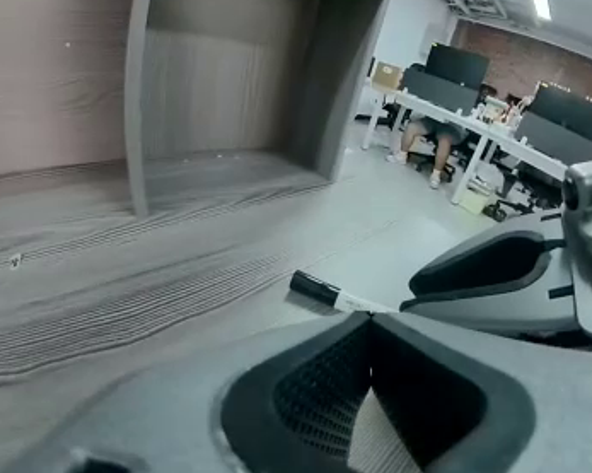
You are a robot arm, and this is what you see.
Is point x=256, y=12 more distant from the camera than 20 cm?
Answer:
yes
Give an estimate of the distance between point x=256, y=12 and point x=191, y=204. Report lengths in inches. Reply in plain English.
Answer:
Measured point to point, point x=256, y=12 and point x=191, y=204 are 10.4 in apart.
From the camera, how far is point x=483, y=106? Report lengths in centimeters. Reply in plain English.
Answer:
In this image, the depth of point x=483, y=106 is roughly 159.6 cm.
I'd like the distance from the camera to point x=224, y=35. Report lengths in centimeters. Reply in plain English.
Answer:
The depth of point x=224, y=35 is 28.1 cm.
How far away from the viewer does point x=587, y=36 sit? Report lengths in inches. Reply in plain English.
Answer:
The distance between the lens and point x=587, y=36 is 59.3 in.
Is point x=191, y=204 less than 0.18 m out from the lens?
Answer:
no
